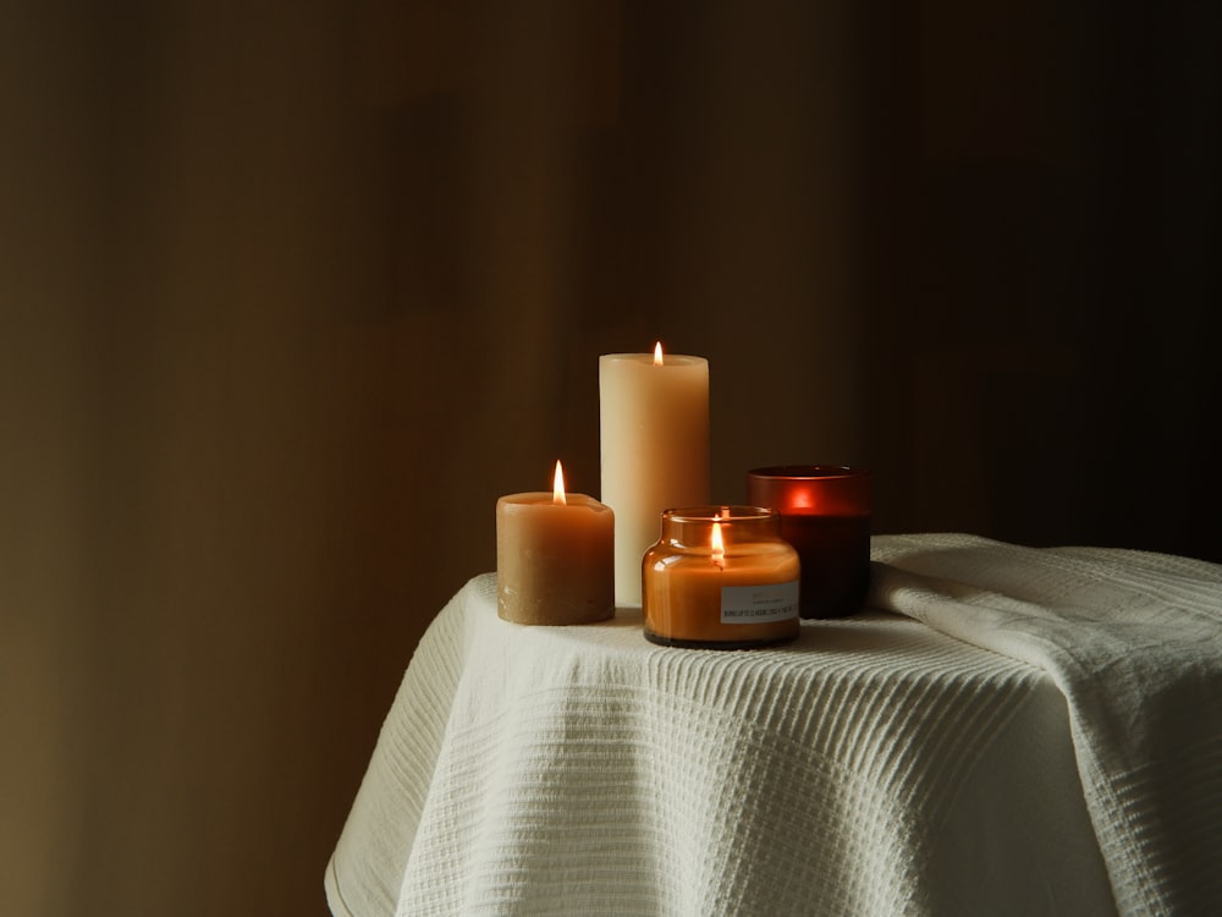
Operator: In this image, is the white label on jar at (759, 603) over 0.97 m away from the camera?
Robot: yes
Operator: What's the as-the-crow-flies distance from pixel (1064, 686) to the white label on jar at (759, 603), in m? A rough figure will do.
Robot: 0.2
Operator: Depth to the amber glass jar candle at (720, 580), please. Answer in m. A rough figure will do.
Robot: 1.2
